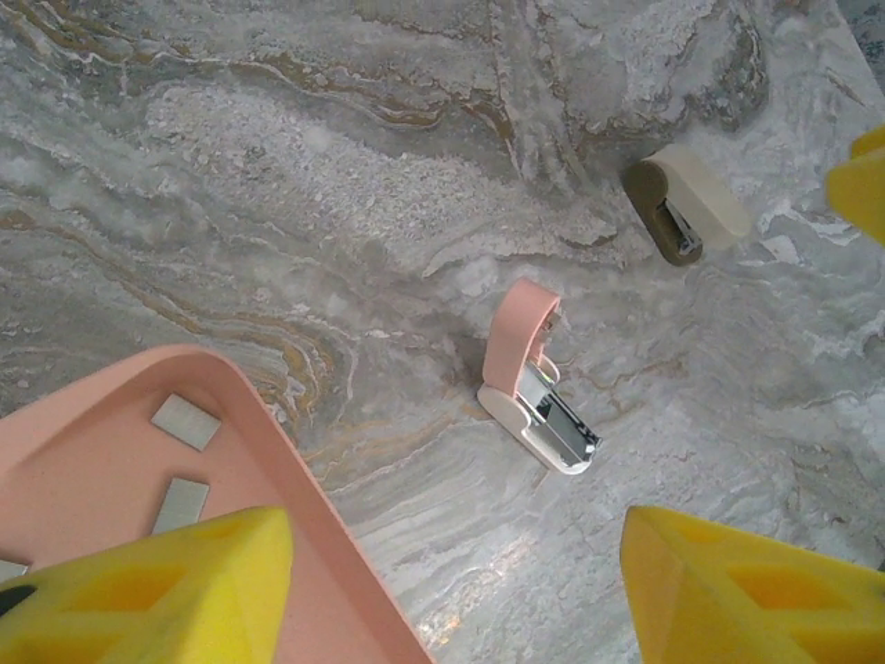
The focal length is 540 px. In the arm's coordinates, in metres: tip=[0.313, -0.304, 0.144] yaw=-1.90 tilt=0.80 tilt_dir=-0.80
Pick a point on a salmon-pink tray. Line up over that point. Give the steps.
Salmon-pink tray: pixel (311, 505)
Spot straight below the gripper: (343, 509)
Offset right in the image ≈ -0.008 m
Offset up in the image ≈ 0.001 m
Image right, in the arm's axes = (cos(yaw), sin(yaw)) = (cos(-1.90), sin(-1.90)) = (-0.323, -0.946)
Image up, in the arm's axes = (-sin(yaw), cos(yaw)) = (0.946, -0.323)
Move = offset right * image right + offset up * image up = -0.008 * (-0.323, -0.946) + 0.001 * (0.946, -0.323) = (0.004, 0.007) m
New position = tip + move = (0.313, -0.304) + (0.004, 0.007) = (0.317, -0.297) m
Length of the move = sqrt(0.004^2 + 0.007^2) = 0.008 m
Lined up to begin with (within 0.02 m)? 0.008 < 0.02, so yes
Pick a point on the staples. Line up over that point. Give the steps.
Staples: pixel (184, 421)
Spot straight below the gripper: (343, 509)
Offset right in the image ≈ -0.049 m
Offset up in the image ≈ 0.028 m
Image right, in the arm's axes = (cos(yaw), sin(yaw)) = (cos(-1.90), sin(-1.90)) = (-0.323, -0.946)
Image up, in the arm's axes = (-sin(yaw), cos(yaw)) = (0.946, -0.323)
Move = offset right * image right + offset up * image up = -0.049 * (-0.323, -0.946) + 0.028 * (0.946, -0.323) = (0.042, 0.037) m
New position = tip + move = (0.313, -0.304) + (0.042, 0.037) = (0.355, -0.267) m
Length of the move = sqrt(0.042^2 + 0.037^2) = 0.056 m
Lined up to begin with (within 0.02 m)? 0.056 >= 0.02, so no
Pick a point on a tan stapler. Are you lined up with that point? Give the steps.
Tan stapler: pixel (685, 205)
Spot straight below the gripper: (343, 509)
Offset right in the image ≈ 0.176 m
Offset up in the image ≈ 0.147 m
Image right, in the arm's axes = (cos(yaw), sin(yaw)) = (cos(-1.90), sin(-1.90)) = (-0.323, -0.946)
Image up, in the arm's axes = (-sin(yaw), cos(yaw)) = (0.946, -0.323)
Move = offset right * image right + offset up * image up = 0.176 * (-0.323, -0.946) + 0.147 * (0.946, -0.323) = (0.082, -0.214) m
New position = tip + move = (0.313, -0.304) + (0.082, -0.214) = (0.395, -0.518) m
Length of the move = sqrt(0.082^2 + (-0.214)^2) = 0.229 m
Lined up (within 0.02 m)? 0.229 >= 0.02, so no
